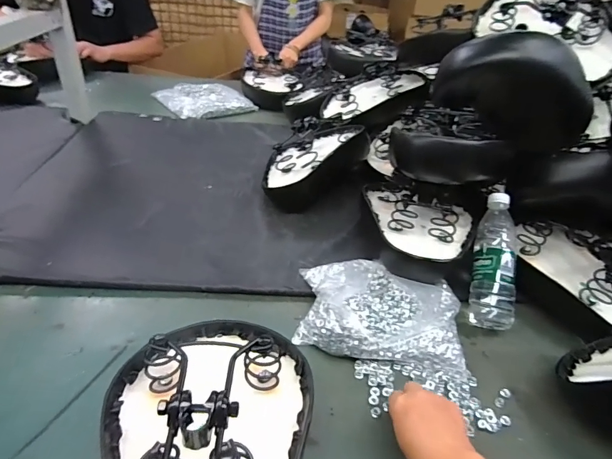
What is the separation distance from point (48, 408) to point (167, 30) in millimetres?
2058

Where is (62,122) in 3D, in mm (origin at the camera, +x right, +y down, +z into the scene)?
(-632, -278, 1040)

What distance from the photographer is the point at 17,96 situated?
3.797 feet

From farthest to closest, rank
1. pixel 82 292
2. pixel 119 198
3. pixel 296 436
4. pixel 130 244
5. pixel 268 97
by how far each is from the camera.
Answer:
pixel 268 97
pixel 119 198
pixel 130 244
pixel 82 292
pixel 296 436

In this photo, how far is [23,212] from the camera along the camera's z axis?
0.738m

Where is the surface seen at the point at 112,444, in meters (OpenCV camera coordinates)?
(-0.189, 0.211, 0.393)

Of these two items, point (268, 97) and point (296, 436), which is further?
point (268, 97)

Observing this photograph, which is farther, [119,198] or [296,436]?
[119,198]

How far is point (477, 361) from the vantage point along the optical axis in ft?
1.945

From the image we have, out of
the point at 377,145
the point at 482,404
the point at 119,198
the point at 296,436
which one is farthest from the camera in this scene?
the point at 377,145

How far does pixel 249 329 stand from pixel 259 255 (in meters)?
0.194

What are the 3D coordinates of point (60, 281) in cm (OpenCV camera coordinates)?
(-38.0, 8.0, 62.1)

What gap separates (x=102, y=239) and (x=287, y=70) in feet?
3.173

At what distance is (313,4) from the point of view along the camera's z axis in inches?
57.64

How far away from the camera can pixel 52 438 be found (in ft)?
1.533

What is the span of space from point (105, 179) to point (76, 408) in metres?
0.506

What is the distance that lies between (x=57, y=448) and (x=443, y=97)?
29.74 inches

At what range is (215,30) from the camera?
83.16 inches

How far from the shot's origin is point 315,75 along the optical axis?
122.1 centimetres

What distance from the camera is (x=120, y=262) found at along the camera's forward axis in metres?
0.666

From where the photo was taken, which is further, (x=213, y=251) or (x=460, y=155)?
(x=213, y=251)

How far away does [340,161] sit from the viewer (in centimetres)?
83.1

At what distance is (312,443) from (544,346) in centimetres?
40.0
